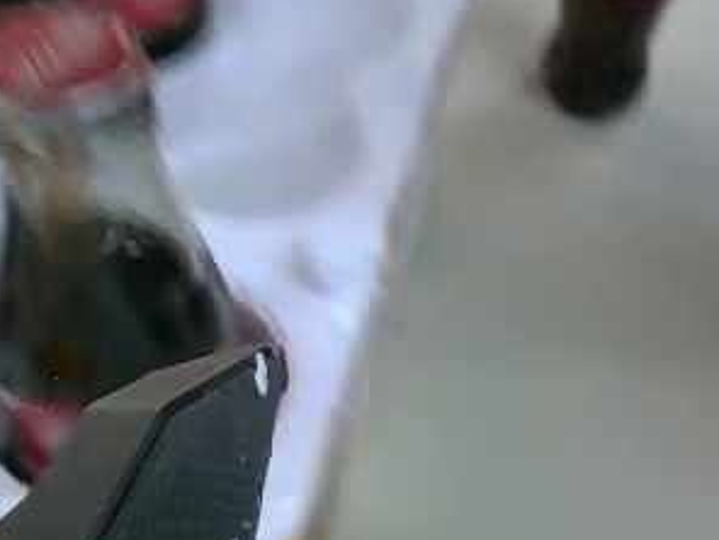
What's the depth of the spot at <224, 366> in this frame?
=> 3.7in.
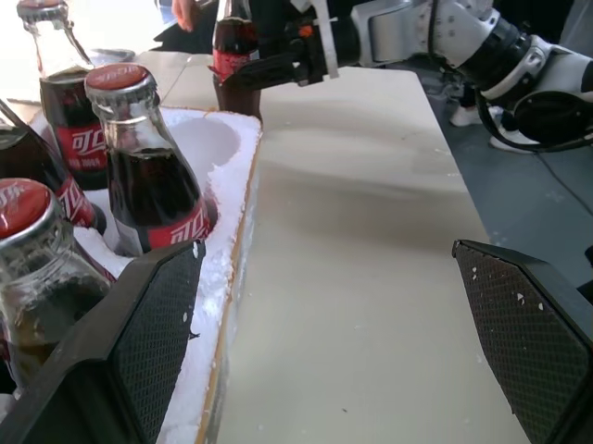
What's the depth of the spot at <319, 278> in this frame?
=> 12.0in.
